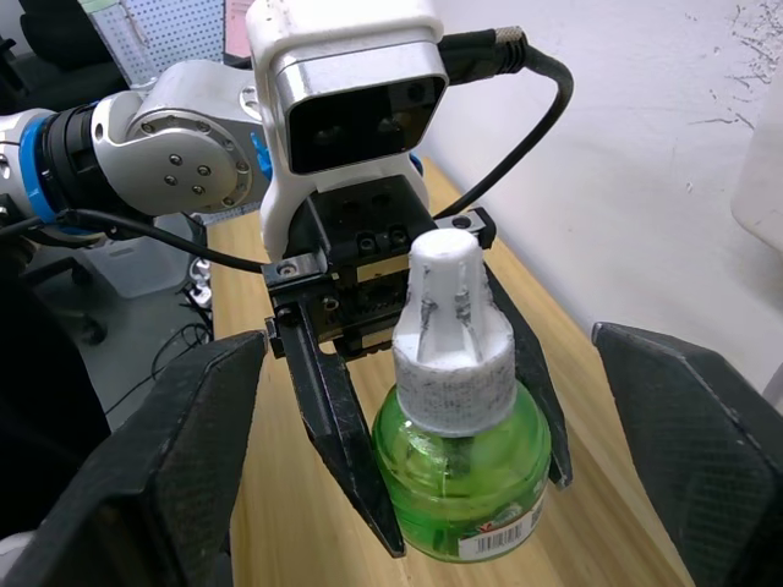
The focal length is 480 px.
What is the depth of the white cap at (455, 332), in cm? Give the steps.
Actual span ≈ 2.5 cm
Edges: (394, 335), (512, 330)
Apparent span = sqrt((512 - 394)^2 + (335 - 330)^2) = 118 px
Depth = focal length * actual span / apparent span = 480 * 2.5 / 118 = 10.2 cm
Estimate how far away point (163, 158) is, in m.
0.211
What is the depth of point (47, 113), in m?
0.235
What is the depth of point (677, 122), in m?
0.283
